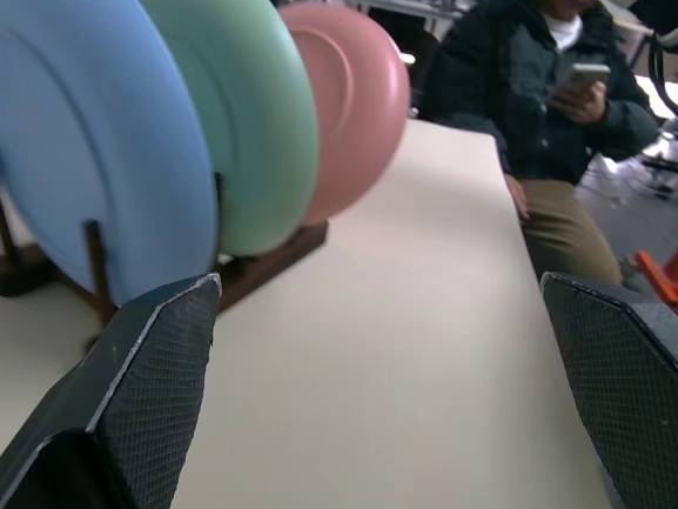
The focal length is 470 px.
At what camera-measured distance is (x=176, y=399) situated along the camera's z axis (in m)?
0.076

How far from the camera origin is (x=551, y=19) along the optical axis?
92.8 centimetres

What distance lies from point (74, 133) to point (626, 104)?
1.079 m

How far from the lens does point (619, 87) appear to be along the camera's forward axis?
96.4 cm

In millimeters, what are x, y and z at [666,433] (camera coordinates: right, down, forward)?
(45, 25, 63)

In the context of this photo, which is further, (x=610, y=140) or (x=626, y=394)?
(x=610, y=140)

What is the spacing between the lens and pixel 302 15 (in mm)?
282

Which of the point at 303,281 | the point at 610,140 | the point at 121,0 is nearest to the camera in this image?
the point at 121,0

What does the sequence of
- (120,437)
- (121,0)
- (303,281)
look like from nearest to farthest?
(120,437) < (121,0) < (303,281)

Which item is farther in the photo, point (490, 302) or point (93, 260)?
point (490, 302)

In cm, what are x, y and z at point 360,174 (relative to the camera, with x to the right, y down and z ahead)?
(1.3, -4.9, 28.3)

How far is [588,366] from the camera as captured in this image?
0.083 meters

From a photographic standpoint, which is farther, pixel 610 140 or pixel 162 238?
pixel 610 140

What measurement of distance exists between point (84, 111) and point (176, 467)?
0.139m

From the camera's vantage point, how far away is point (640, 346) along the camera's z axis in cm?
6.8

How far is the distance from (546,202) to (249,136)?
0.866m

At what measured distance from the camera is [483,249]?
41.7cm

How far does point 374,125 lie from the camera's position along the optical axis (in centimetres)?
27.3

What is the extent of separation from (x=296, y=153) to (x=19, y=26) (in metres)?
0.113

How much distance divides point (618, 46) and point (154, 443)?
117.5cm

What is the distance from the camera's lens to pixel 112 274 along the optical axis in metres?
0.207

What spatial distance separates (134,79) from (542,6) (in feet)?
3.316

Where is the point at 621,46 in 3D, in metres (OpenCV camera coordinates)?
(0.594, -0.439, 0.960)
